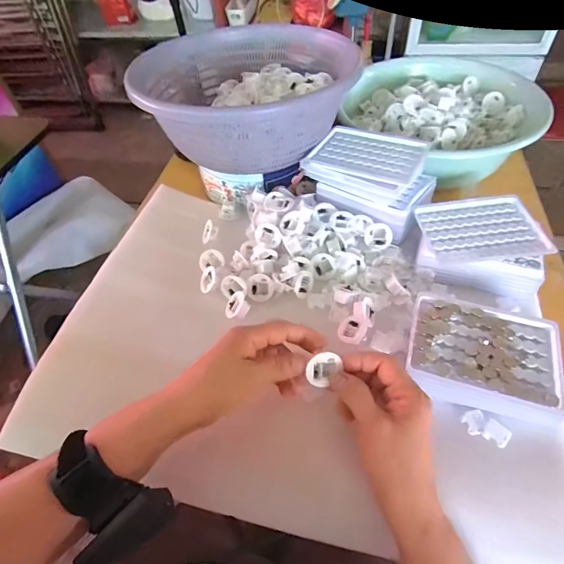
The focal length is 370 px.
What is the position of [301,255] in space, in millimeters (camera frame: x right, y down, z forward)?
(24, -34, 457)

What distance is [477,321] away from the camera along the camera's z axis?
359mm

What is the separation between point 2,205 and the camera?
51.99 inches

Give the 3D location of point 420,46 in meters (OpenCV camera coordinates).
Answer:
(0.663, -1.130, 1.756)

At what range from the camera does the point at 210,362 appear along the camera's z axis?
11.69 inches

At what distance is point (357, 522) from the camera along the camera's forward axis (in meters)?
0.326

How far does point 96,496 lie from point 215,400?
0.349ft

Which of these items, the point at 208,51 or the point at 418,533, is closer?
the point at 418,533

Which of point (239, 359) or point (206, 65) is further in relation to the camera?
point (206, 65)

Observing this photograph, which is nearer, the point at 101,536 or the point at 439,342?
the point at 101,536

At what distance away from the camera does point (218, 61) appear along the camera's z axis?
0.549 metres

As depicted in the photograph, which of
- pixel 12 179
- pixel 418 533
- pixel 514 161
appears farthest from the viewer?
pixel 12 179

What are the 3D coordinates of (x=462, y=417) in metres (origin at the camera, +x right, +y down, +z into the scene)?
(0.168, 0.126, 0.340)

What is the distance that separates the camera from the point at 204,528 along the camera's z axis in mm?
494

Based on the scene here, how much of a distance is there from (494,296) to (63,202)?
1569 mm

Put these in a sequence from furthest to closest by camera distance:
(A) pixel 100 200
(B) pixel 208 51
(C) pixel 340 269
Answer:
(A) pixel 100 200
(B) pixel 208 51
(C) pixel 340 269

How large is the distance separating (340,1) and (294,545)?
162.3 centimetres

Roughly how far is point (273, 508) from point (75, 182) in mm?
1572

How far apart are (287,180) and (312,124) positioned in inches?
3.97

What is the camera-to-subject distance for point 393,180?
16.58 inches

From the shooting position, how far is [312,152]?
0.471 m

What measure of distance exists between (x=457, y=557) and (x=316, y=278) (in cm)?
28.8

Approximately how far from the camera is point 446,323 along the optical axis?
14.11 inches
